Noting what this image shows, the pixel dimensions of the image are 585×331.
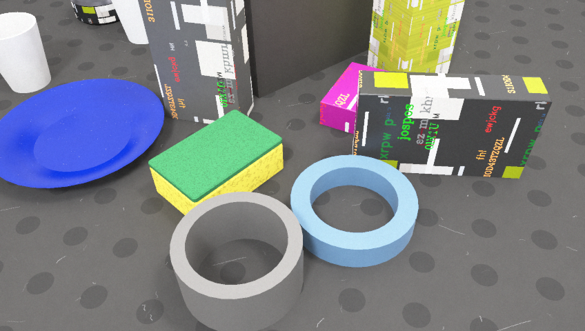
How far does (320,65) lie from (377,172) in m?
0.210

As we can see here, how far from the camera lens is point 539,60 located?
0.609 meters

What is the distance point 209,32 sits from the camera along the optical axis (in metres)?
0.448

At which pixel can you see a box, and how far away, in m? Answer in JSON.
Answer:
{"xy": [449, 121], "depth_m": 0.421}

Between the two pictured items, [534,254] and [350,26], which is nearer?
[534,254]

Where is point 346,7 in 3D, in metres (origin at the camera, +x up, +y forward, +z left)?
(0.186, 0.567, -0.064)

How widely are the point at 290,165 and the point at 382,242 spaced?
0.452 ft

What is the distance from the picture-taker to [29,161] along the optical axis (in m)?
0.483

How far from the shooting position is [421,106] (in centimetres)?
41.3

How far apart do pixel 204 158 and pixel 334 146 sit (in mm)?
141

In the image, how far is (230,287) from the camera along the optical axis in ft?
1.071

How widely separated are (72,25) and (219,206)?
47.6 cm

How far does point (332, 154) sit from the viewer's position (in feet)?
1.610

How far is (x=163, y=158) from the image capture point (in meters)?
0.432

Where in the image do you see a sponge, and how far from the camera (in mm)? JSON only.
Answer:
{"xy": [217, 161], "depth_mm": 428}

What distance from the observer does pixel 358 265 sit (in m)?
0.391

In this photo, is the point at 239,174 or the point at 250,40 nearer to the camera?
the point at 239,174

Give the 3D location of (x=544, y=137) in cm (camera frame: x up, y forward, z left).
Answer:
(2.9, 50.3, -26.3)

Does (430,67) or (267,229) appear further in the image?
(430,67)
